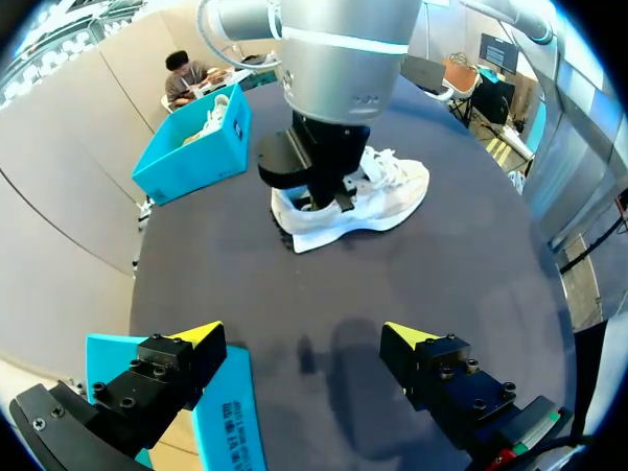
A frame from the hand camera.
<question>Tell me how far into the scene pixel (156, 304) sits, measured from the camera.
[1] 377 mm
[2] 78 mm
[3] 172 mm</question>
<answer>1</answer>
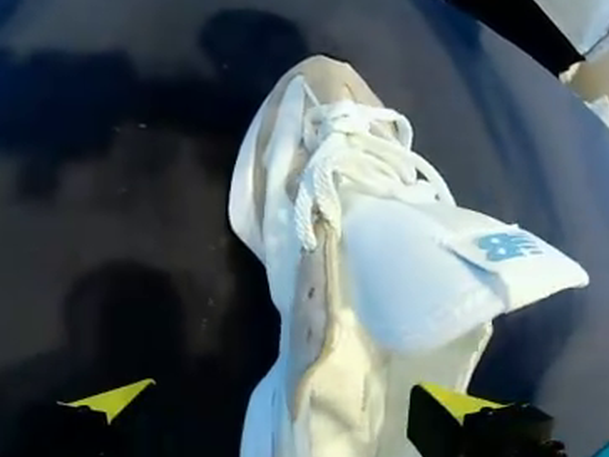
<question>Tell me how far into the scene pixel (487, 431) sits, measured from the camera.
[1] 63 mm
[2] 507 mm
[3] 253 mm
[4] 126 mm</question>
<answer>1</answer>
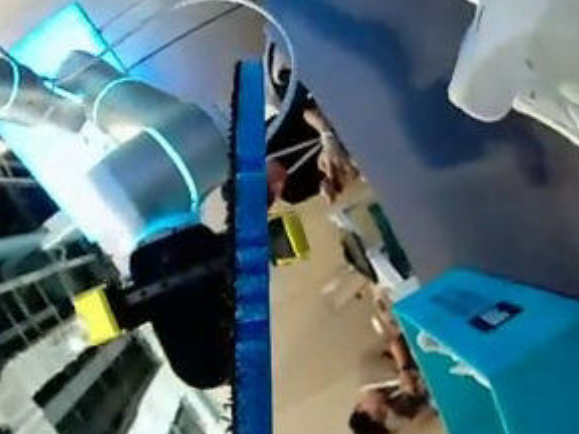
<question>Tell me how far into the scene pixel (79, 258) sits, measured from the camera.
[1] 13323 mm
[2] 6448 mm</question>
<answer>2</answer>
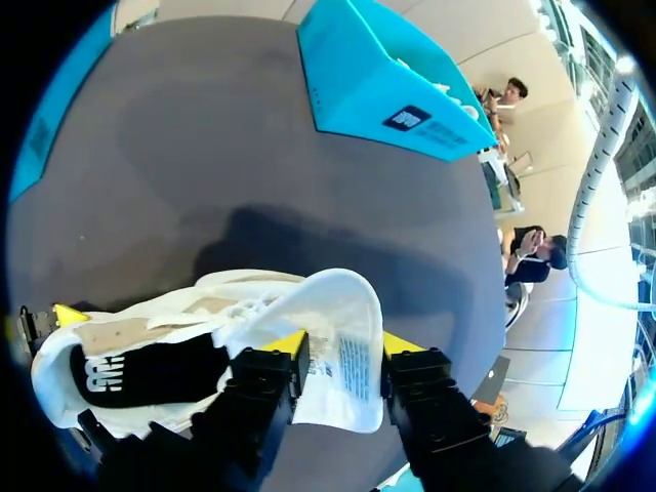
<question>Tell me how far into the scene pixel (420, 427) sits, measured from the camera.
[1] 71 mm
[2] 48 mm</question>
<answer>2</answer>
